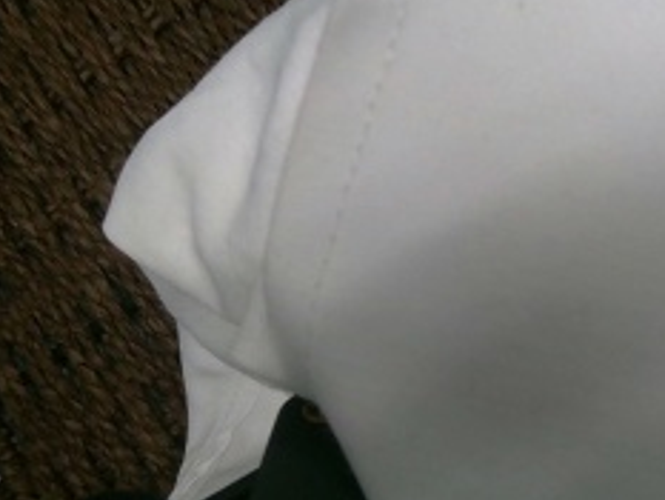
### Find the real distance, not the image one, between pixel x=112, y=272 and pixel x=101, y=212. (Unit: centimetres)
1.5cm

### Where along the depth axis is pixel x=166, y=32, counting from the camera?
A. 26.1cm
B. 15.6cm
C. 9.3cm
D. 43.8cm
B. 15.6cm

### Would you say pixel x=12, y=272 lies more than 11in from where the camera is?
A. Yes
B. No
B. No

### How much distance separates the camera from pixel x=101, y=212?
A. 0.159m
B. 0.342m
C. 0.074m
A. 0.159m

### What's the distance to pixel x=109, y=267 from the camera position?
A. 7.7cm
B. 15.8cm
B. 15.8cm

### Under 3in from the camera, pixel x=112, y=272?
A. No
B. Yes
A. No

